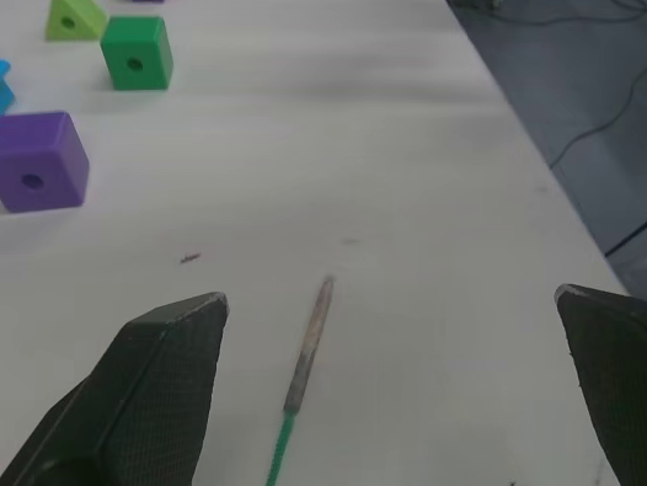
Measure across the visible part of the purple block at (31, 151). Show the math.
Physical size ~ 3.8 cm
Endpoints: (28, 115), (36, 209)
Size in the image = sqrt((36 - 28)**2 + (209 - 115)**2) = 94 px
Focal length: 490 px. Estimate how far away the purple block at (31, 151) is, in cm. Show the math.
Depth = focal length * physical size / size in the image = 490 * 3.8 / 94 = 19.8 cm
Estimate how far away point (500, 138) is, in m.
0.250
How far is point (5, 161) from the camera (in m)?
0.179
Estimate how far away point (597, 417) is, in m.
0.086
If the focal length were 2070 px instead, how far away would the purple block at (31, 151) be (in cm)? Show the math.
Depth = focal length * physical size / size in the image = 2070 * 3.8 / 94 = 83.7 cm
